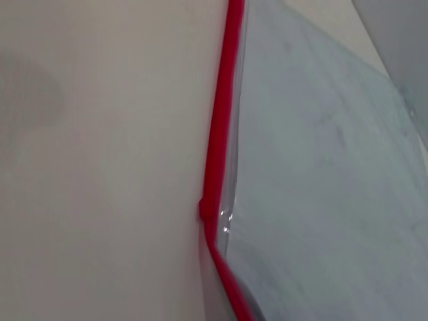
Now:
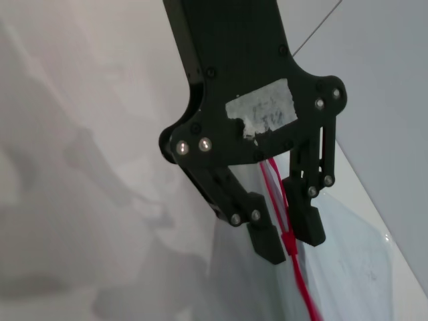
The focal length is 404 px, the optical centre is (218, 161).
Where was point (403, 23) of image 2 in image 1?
out of view
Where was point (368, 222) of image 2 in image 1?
[381, 91]
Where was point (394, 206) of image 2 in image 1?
[412, 75]
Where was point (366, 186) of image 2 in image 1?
[381, 55]
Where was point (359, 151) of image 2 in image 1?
[378, 16]
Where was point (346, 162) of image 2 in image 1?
[361, 30]
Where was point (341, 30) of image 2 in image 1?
out of view
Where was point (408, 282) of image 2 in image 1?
[419, 155]
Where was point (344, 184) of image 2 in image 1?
[359, 49]
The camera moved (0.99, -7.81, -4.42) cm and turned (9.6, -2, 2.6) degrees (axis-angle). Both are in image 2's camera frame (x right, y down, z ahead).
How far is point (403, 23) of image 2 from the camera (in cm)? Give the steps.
Match in image 1: out of view, so can't triangulate
Estimated depth: about 45.1 cm
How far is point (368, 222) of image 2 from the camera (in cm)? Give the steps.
Match in image 1: (381, 91)
Lens distortion: small
Without the rotation = (381, 91) rotated by (-9.6, 2, -2.6) degrees = (393, 151)
Shift in y = 151 - 222 = -71 px
Pixels from centre = 151 - 161 = -10 px
Depth = (focal length * move down - pixels from centre * move ahead) / shift = (404 * (-7.81) - (-10) * (-4.42)) / (-71) = (-3155.24 - 44.2) / (-71) = -3199.44 / (-71) = 45.1 cm
